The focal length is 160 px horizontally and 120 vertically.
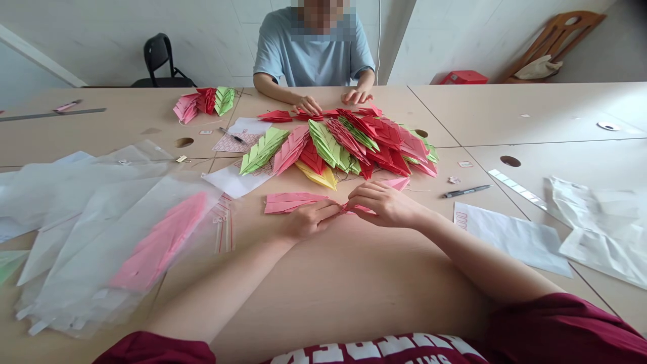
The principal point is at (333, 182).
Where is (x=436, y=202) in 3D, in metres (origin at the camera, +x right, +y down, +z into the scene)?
(0.235, 0.062, 0.365)

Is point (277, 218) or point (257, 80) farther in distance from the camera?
point (257, 80)

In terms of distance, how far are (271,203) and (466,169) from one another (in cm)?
51.4

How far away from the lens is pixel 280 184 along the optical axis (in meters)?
0.380

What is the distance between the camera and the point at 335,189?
1.168ft

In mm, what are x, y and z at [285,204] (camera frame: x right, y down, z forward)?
(-103, 64, 337)

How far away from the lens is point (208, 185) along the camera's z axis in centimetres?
35.7

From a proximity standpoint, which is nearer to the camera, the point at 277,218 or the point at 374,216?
the point at 374,216

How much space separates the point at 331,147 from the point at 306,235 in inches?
10.08

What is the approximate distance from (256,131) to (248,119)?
8.4cm

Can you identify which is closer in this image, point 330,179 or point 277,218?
point 277,218

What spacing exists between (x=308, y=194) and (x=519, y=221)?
47.1 cm

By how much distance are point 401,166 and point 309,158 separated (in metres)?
0.223

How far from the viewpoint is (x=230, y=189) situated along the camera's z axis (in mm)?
357

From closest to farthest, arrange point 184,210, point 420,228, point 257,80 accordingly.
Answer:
point 420,228 → point 184,210 → point 257,80

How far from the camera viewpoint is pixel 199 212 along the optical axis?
0.318 metres

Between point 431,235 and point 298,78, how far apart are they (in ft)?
2.919

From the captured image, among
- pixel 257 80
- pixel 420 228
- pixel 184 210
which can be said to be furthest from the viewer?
pixel 257 80

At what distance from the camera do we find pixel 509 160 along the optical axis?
46.4 cm

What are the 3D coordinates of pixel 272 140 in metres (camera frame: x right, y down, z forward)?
(-0.170, -0.153, 0.443)

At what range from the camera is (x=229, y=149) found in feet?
1.467

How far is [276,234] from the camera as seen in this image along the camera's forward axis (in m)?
0.270

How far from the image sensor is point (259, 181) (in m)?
0.380
